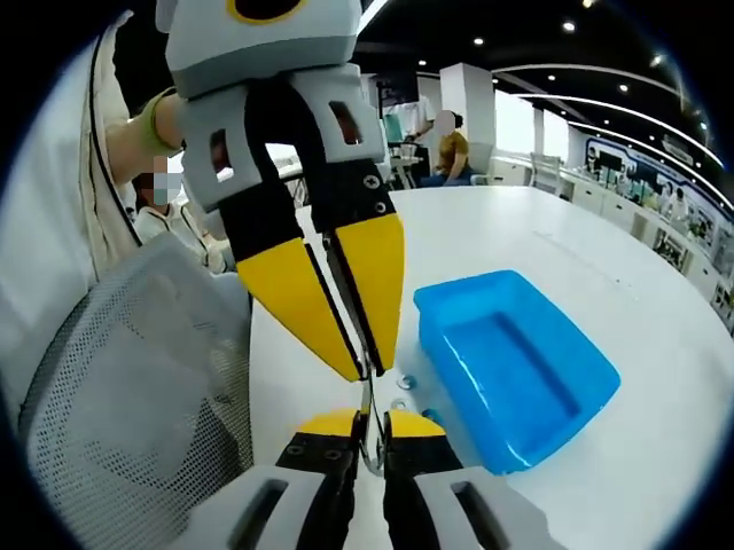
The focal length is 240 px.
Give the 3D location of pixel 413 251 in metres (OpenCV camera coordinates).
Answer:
(0.070, -0.069, 0.386)

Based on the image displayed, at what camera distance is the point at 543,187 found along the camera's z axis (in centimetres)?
208.6

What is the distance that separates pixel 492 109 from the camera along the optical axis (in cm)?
278.7

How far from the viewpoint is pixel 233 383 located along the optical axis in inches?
8.27

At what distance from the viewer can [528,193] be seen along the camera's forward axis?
785 millimetres

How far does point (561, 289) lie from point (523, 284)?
14.2 cm

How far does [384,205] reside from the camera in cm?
6.9

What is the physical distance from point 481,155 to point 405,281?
230.8cm

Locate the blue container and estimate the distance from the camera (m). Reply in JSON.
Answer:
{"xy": [512, 361], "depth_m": 0.192}

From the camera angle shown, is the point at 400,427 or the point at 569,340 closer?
the point at 400,427

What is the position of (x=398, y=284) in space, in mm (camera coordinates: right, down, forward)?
(8, -3, 71)

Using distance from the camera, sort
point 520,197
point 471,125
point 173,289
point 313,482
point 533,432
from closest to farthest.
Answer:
point 313,482
point 533,432
point 173,289
point 520,197
point 471,125

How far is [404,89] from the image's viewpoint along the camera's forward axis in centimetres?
127.1

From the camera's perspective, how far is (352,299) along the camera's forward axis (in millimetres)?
72

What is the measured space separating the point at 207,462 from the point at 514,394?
0.26 meters

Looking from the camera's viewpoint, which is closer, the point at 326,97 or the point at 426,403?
the point at 326,97

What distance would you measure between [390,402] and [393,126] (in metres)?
1.92

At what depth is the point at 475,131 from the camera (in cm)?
298.4
